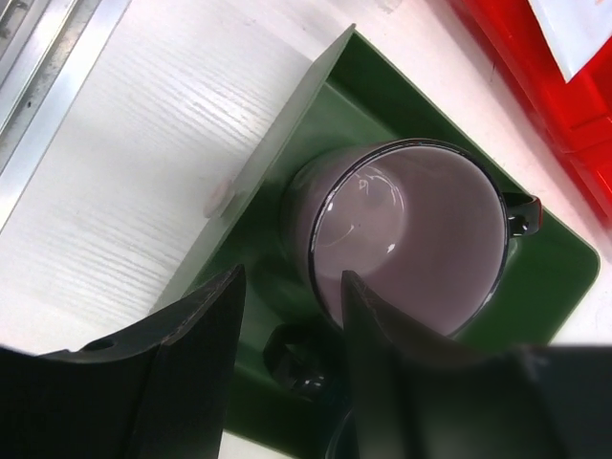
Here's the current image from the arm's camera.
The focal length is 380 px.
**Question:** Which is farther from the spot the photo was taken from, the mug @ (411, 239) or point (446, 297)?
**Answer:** the mug @ (411, 239)

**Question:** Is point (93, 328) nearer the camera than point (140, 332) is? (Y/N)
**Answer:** N

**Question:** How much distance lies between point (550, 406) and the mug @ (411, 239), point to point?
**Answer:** 19.9 cm

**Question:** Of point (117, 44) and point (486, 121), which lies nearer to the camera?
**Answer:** point (117, 44)

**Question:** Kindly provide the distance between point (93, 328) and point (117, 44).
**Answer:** 15.3 cm

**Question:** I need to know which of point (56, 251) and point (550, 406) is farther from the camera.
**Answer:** point (56, 251)

